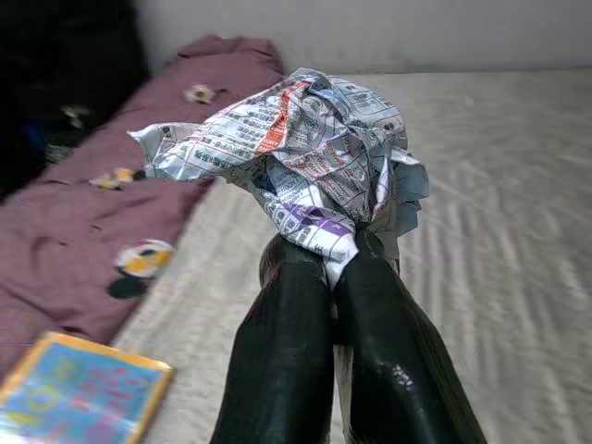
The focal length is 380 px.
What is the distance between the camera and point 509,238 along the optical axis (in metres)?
0.603

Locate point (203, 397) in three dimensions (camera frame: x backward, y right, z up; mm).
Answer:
(-450, -111, -216)

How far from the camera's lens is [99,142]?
1021mm

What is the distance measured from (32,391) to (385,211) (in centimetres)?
52.5

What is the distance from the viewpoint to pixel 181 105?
1.140 m

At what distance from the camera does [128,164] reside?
90.7cm

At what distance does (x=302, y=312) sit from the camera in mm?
63

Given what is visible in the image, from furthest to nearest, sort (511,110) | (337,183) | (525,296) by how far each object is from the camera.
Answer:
(511,110) > (525,296) > (337,183)

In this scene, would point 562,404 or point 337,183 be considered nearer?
point 337,183

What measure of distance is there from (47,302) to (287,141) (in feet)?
1.982

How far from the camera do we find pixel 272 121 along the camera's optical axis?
9.7 cm

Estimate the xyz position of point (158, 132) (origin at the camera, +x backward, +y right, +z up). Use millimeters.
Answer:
(-90, -33, 20)

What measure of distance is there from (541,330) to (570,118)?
663 mm

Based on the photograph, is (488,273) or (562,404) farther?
(488,273)

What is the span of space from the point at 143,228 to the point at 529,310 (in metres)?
0.631

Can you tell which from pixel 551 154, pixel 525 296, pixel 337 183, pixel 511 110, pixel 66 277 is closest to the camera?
pixel 337 183

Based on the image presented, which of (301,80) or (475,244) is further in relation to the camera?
(475,244)

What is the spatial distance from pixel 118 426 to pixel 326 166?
46.2cm

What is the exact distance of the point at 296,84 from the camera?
107mm

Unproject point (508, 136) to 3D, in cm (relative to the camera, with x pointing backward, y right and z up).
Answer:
(-85.9, 48.8, 18.7)

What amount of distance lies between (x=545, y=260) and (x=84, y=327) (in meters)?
0.672

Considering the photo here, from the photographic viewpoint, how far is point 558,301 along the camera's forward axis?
501 mm

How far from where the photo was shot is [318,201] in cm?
8.8
